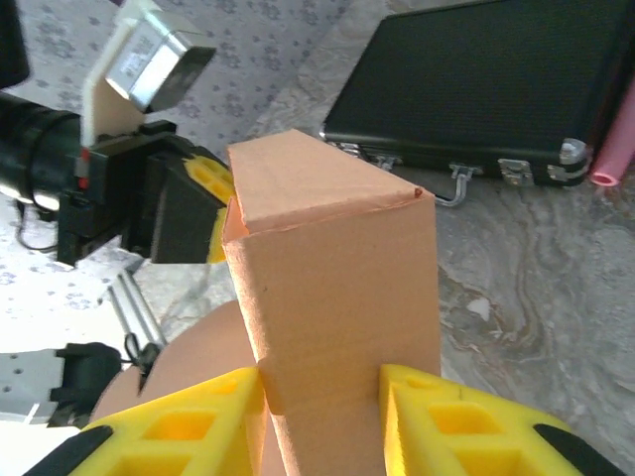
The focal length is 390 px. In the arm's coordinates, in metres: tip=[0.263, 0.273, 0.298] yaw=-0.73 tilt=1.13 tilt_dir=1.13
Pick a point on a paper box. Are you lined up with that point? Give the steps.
Paper box: at (329, 243)
Spot straight below the gripper: (323, 385)
Offset right in the picture ≈ 0.018 m
Offset up in the picture ≈ 0.020 m
Picture right, in the arm's axes = (cos(yaw), sin(yaw)) = (cos(-0.73), sin(-0.73)) = (0.745, -0.667)
Picture up, in the arm's axes = (-sin(yaw), cos(yaw)) = (0.667, 0.745)
Move = offset right * picture right + offset up * picture up = 0.018 * (0.745, -0.667) + 0.020 * (0.667, 0.745) = (0.027, 0.003) m
Target = tip + move = (0.263, 0.273) + (0.027, 0.003) = (0.290, 0.276) m
Distance to move = sqrt(0.027^2 + 0.003^2) = 0.027 m
Lined up (within 0.02 m)? 0.027 >= 0.02, so no
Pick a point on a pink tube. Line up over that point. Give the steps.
Pink tube: at (618, 151)
Spot straight below the gripper: (323, 385)
Offset right in the picture ≈ 0.153 m
Offset up in the picture ≈ 0.224 m
Picture right, in the arm's axes = (cos(yaw), sin(yaw)) = (cos(-0.73), sin(-0.73)) = (0.745, -0.667)
Picture up, in the arm's axes = (-sin(yaw), cos(yaw)) = (0.667, 0.745)
Move = offset right * picture right + offset up * picture up = 0.153 * (0.745, -0.667) + 0.224 * (0.667, 0.745) = (0.263, 0.065) m
Target = tip + move = (0.263, 0.273) + (0.263, 0.065) = (0.526, 0.338) m
Distance to move = sqrt(0.263^2 + 0.065^2) = 0.271 m
Lined up before the move (within 0.02 m)? 0.271 >= 0.02, so no
